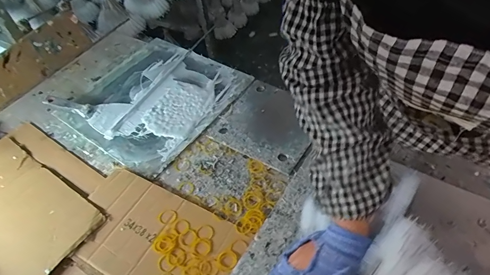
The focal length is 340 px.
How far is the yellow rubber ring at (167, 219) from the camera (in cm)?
59.2
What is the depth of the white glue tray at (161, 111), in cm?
80.8
